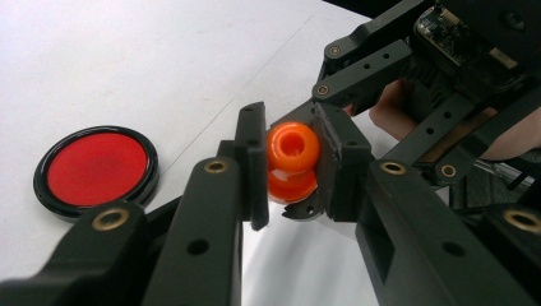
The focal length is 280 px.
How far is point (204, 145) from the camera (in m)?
0.21
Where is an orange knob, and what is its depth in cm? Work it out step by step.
Pixel: (291, 139)
Edges: (293, 123), (293, 202)
Apparent size = 202 - 123 = 79 px
Actual size ≈ 2.9 cm
Depth = focal length × actual size / apparent size = 280 × 2.9 / 79 = 10.3 cm
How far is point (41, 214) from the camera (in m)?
0.16
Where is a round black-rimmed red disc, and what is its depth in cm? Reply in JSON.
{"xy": [96, 170], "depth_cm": 16.9}
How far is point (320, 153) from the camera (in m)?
0.10
